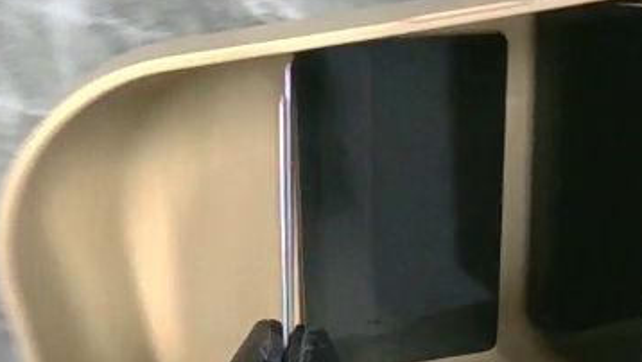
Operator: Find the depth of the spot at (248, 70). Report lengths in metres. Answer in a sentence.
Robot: The range from the camera to the spot at (248, 70) is 0.183 meters.
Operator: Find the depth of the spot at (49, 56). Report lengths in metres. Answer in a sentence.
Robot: The range from the camera to the spot at (49, 56) is 0.176 meters.
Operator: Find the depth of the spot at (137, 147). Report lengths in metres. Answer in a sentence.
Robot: The range from the camera to the spot at (137, 147) is 0.182 meters.
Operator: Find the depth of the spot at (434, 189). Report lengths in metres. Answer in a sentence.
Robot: The range from the camera to the spot at (434, 189) is 0.196 meters.
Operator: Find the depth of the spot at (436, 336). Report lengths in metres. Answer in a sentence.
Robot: The range from the camera to the spot at (436, 336) is 0.206 meters.
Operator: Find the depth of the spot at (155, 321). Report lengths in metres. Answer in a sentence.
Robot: The range from the camera to the spot at (155, 321) is 0.193 meters.
